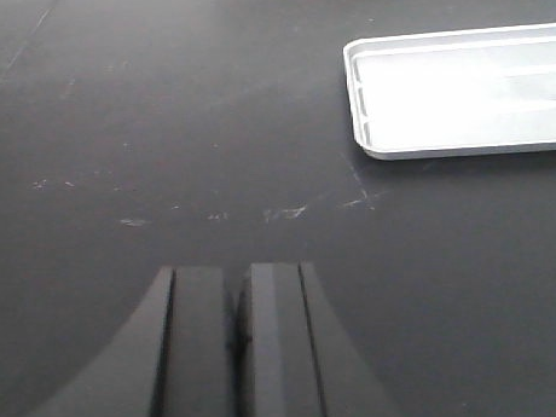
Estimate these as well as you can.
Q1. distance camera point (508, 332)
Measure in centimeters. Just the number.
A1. 26.7

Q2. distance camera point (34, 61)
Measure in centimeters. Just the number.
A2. 51.6

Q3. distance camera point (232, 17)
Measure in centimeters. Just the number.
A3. 53.8

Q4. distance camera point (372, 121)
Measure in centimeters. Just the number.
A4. 37.9

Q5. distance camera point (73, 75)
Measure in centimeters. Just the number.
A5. 48.6

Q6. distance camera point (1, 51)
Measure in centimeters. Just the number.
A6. 54.2

